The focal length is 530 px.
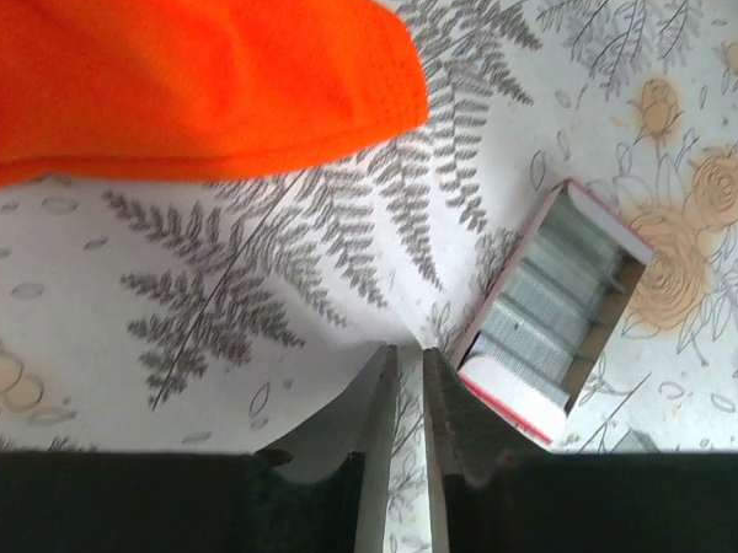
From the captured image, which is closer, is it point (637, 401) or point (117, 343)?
point (117, 343)

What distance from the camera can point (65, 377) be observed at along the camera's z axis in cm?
13.4

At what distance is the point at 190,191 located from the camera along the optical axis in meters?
0.14

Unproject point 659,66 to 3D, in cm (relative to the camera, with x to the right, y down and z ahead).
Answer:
(10.3, -7.5, 17.9)

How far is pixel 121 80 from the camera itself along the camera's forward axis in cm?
12.0

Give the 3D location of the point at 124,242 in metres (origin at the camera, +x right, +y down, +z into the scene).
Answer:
(-0.060, -0.008, 0.138)

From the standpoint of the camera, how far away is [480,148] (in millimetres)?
162

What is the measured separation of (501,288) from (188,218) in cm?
8.9

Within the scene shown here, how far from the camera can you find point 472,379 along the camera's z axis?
0.15 meters

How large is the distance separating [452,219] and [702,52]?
12.0cm

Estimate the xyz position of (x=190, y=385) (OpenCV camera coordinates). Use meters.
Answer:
(-0.046, 0.028, 0.140)

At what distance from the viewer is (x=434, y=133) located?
15.8cm

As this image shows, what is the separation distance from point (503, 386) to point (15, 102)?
0.439 feet

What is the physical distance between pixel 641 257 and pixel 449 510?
0.13 meters

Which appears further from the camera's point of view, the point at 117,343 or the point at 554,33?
the point at 554,33

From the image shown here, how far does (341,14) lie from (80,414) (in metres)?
0.12

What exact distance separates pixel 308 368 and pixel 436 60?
0.323 feet

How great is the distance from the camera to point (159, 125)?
0.417 feet

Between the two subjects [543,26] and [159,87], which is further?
[543,26]

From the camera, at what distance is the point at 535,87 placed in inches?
6.59

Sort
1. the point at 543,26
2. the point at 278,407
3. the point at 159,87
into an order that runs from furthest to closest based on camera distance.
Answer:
the point at 543,26
the point at 278,407
the point at 159,87

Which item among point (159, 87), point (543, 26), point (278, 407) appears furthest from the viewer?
point (543, 26)

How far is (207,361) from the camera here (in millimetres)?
141
